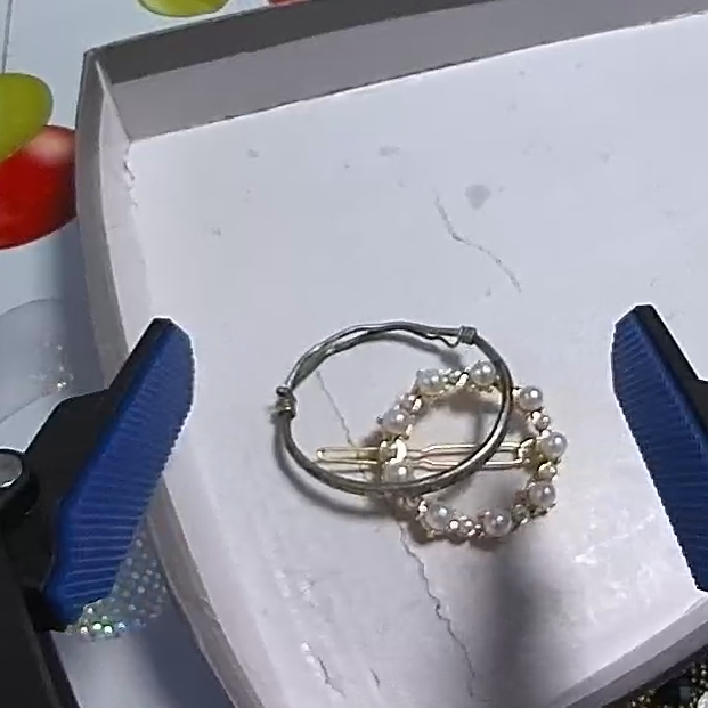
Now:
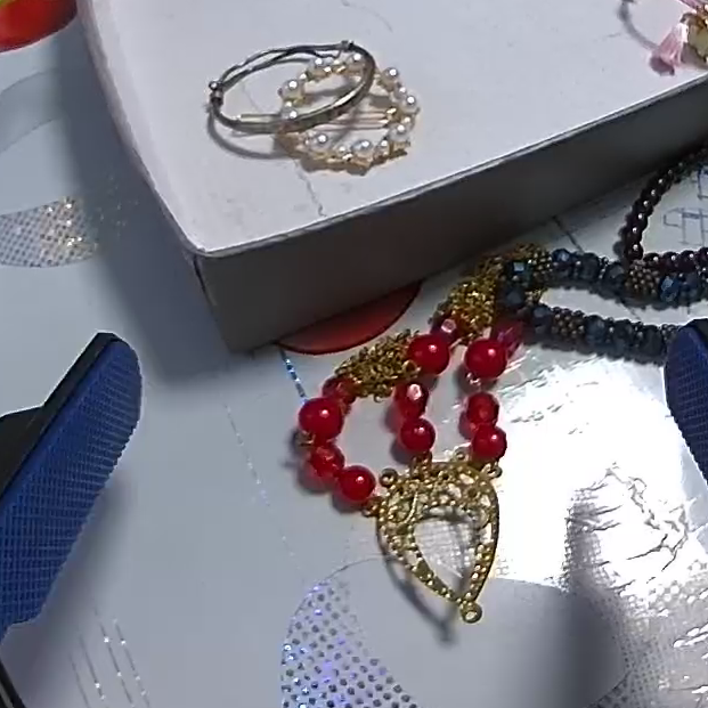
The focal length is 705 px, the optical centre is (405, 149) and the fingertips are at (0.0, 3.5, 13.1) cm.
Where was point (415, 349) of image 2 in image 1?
out of view
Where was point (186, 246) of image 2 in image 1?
out of view
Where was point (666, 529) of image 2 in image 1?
out of view
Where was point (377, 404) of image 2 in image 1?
out of view
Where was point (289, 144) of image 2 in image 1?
[393, 505]
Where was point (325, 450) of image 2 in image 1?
out of view
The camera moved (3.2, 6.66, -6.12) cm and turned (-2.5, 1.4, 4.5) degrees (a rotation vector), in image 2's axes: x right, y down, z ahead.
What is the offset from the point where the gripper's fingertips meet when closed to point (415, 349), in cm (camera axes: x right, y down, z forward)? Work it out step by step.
Match in image 1: out of view, so can't triangulate
Estimated depth ≈ 14.8 cm
Right of the camera = (x - centre x) × depth / focal length = (415 - 405) × 14.8 / 705 = 0.2 cm
Down from the camera = (y - centre y) × depth / focal length = (349 - 149) × 14.8 / 705 = 4.2 cm
From the fingertips = (right, down, depth) - fingertips = (0.2, 4.2, 14.8) - (0.0, 3.5, 13.1) = (0.2, 0.7, 1.7) cm
Would the fingertips close on that exact spot? maybe
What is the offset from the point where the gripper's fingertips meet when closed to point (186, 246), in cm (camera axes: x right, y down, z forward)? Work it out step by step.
Match in image 1: out of view, so can't triangulate
Estimated depth ≈ 12.8 cm
Right of the camera ≈ -4.2 cm
Down from the camera ≈ 1.9 cm
From the fingertips = (right, down, depth) - fingertips = (-4.2, 1.9, 12.8) - (0.0, 3.5, 13.1) = (-4.2, -1.6, -0.3) cm
Would the fingertips close on that exact spot? maybe
